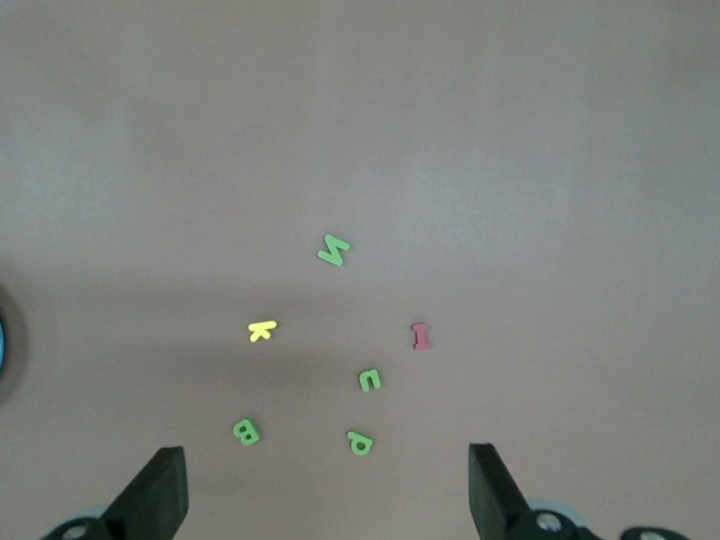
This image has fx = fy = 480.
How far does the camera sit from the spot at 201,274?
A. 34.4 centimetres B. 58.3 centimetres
B
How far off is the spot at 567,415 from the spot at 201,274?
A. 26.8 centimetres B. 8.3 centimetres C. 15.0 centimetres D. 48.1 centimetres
D
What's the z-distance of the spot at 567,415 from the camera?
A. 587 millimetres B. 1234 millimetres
A
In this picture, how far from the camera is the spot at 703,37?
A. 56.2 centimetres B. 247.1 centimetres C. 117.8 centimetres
A
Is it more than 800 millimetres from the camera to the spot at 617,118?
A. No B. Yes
A
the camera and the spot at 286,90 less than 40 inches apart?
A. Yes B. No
A
